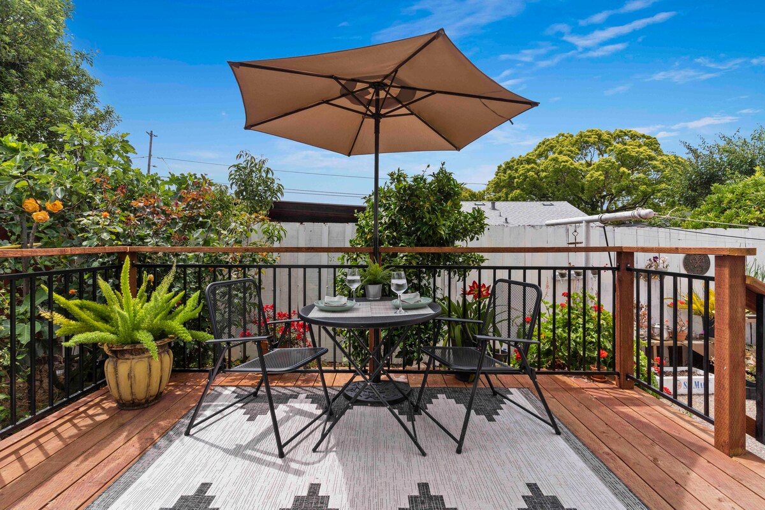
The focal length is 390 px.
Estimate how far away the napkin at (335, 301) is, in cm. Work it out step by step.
Edge pixels: (323, 300), (347, 300)
Actual size ≈ 13.8 cm
Size in pixels = 347 - 323 = 24 px
Distance = focal length × actual size / size in pixels = 390 × 13.8 / 24 = 224.2 cm
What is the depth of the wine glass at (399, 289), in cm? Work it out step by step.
Edge pixels: (397, 271), (401, 314)
Actual size ≈ 25.8 cm
Size in pixels = √((401 - 397)² + (314 - 271)²) = 43 px
Distance = focal length × actual size / size in pixels = 390 × 25.8 / 43 = 234.0 cm
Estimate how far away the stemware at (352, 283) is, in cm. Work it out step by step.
Edge pixels: (354, 268), (354, 301)
Actual size ≈ 20.5 cm
Size in pixels = 301 - 268 = 33 px
Distance = focal length × actual size / size in pixels = 390 × 20.5 / 33 = 242.3 cm
